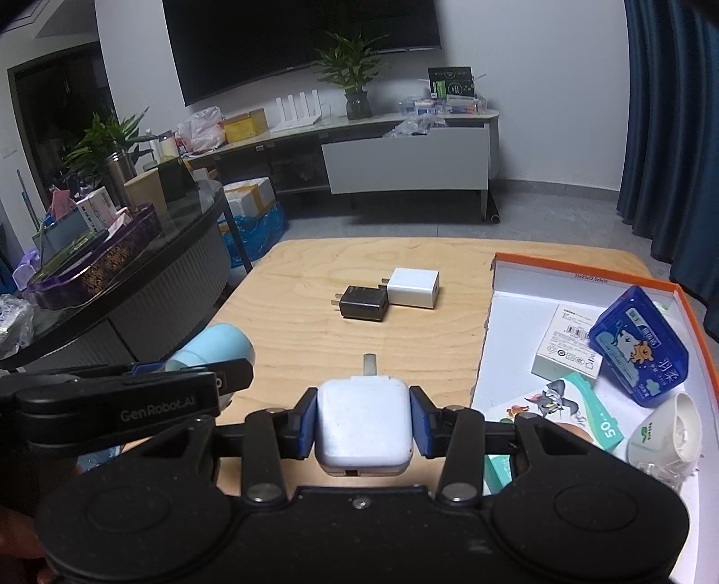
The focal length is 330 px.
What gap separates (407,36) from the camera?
40.41 inches

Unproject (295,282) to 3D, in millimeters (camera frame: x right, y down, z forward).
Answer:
(-87, -42, 424)

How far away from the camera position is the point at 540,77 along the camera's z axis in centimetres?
102.9

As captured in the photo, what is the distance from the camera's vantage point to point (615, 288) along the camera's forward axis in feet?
0.91

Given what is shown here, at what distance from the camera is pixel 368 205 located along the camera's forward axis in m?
1.50

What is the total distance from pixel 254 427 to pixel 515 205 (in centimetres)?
153.2

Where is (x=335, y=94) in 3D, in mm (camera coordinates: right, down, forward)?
(-125, -1014, 1291)

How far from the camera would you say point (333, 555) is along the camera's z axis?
0.04 metres

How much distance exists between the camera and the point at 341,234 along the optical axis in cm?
132.1

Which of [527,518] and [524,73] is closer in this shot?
[527,518]

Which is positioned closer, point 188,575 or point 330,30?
point 188,575

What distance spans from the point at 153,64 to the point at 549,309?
2253mm

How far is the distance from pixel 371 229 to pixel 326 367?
1086 millimetres

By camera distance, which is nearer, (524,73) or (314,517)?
(314,517)

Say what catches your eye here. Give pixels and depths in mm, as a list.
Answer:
- blue case (638, 344): 190 mm
- white charger (363, 427): 111 mm
- orange-edged box (584, 272): 287 mm
- cartoon bandage box (566, 413): 191 mm
- small white carton (569, 342): 242 mm

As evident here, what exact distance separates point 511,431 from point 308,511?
0.06 m

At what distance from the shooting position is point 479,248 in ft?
1.38

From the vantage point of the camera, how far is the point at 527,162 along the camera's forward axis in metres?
1.34
